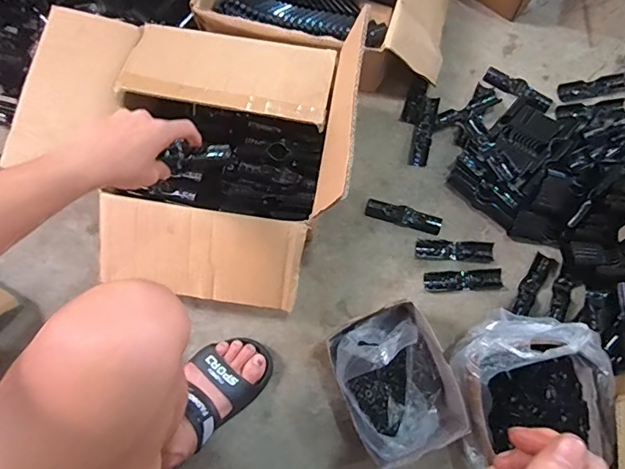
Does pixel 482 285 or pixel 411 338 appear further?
pixel 482 285

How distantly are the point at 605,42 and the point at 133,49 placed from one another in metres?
0.84

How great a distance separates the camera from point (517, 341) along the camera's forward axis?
2.154 feet

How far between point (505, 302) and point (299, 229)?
0.37m

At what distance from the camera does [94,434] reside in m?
0.37

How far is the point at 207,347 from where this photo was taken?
752 millimetres

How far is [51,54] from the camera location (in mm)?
719

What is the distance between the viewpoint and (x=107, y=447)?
384mm

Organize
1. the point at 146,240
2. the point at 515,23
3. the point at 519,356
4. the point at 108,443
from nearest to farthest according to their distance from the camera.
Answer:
the point at 108,443, the point at 519,356, the point at 146,240, the point at 515,23

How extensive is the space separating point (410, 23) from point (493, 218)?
0.35 m

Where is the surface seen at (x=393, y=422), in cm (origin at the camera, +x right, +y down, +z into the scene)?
(12.5, 28.8, 72.3)

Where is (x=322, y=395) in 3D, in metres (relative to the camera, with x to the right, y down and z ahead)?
(0.016, 0.256, 0.758)

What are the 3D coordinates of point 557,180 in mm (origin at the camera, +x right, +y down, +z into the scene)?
(402, -88, 761)

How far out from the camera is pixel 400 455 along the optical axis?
662mm

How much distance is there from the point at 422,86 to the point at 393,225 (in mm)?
266

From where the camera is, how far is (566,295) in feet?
2.51

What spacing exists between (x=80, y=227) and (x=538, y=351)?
2.483 feet

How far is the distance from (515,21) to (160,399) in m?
0.90

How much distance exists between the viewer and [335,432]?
740 millimetres

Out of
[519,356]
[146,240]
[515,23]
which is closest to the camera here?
[519,356]

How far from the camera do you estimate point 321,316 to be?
0.79m

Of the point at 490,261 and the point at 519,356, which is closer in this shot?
the point at 519,356

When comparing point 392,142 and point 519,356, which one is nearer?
point 519,356
